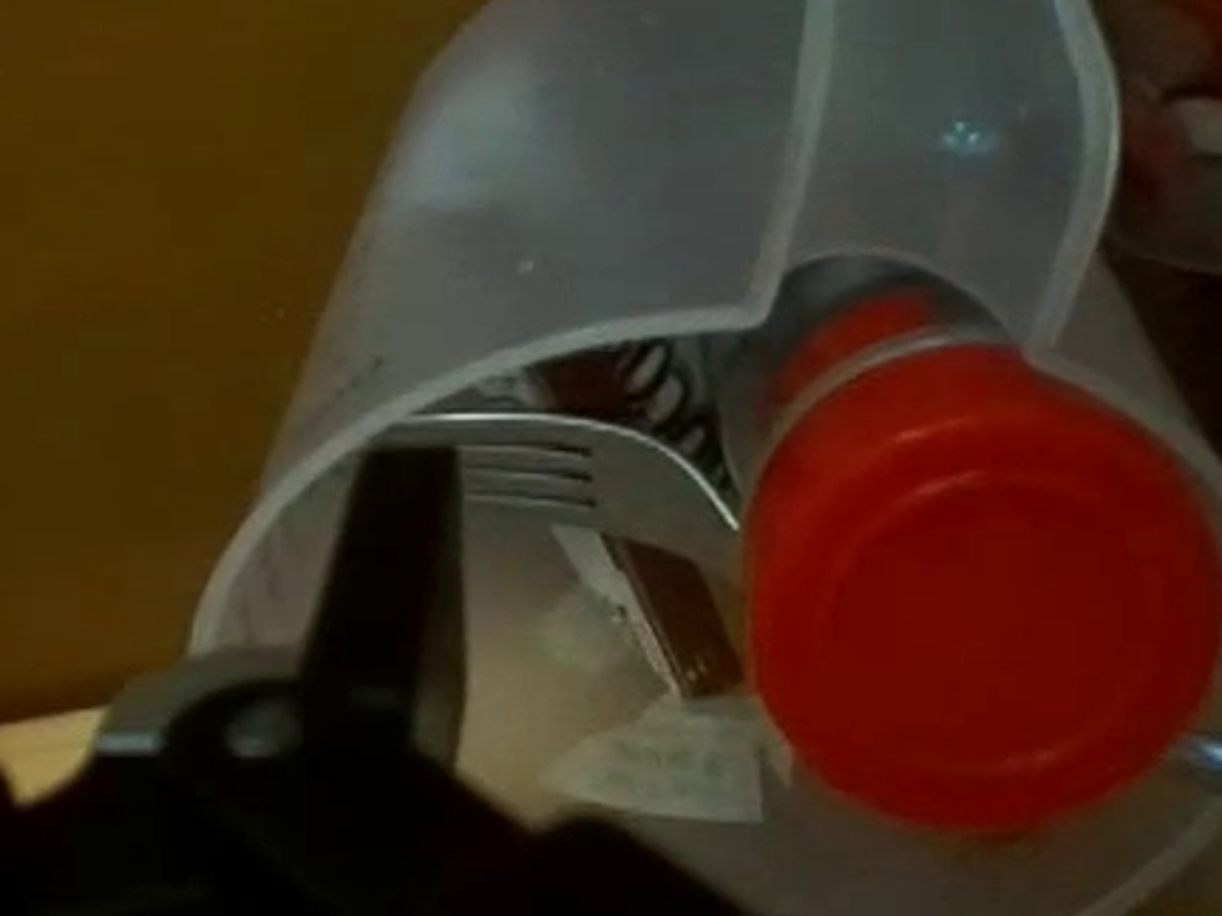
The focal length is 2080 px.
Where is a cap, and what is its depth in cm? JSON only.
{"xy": [982, 537], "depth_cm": 22.2}
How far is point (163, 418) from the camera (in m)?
0.391
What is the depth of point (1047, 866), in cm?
30.3
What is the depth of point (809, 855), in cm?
32.8
